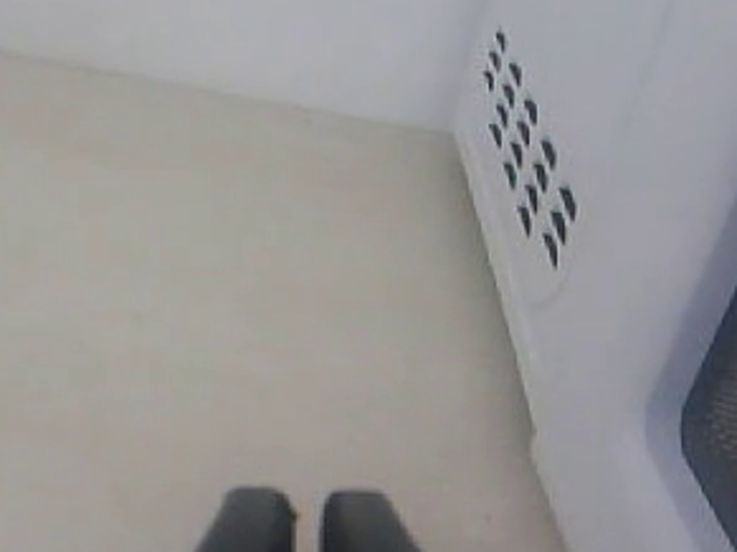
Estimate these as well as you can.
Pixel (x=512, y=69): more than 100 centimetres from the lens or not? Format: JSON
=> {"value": false}
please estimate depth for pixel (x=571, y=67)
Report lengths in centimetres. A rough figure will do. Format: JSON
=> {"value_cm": 48}
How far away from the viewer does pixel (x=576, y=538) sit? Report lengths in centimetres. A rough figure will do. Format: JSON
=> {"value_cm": 39}
